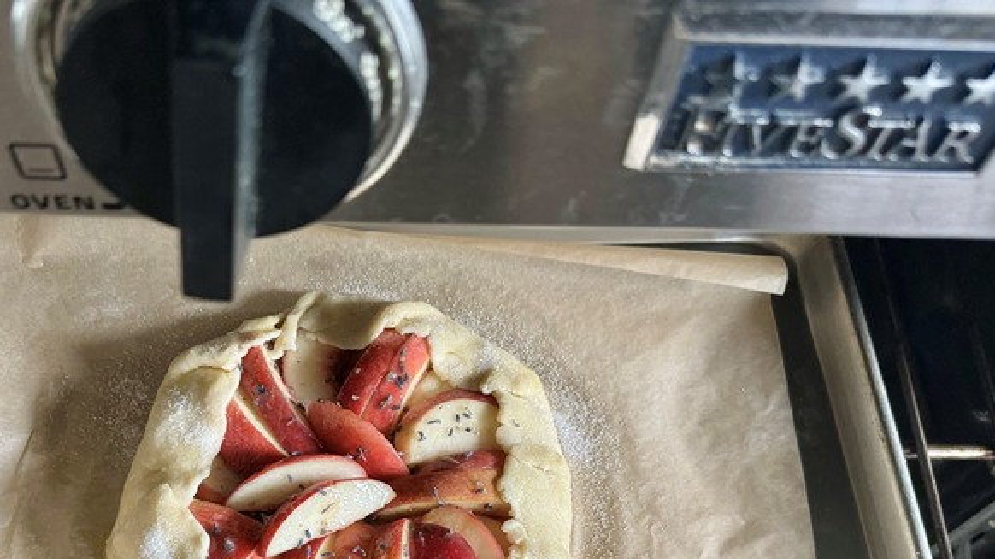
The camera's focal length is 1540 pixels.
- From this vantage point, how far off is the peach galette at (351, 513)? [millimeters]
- 682 mm.
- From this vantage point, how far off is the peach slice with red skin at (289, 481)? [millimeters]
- 692 mm.
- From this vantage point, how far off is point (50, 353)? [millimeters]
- 720 mm.
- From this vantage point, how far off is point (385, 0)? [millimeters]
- 425 mm.
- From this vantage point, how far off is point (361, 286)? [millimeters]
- 749 mm.
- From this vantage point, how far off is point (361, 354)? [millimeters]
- 732 mm.
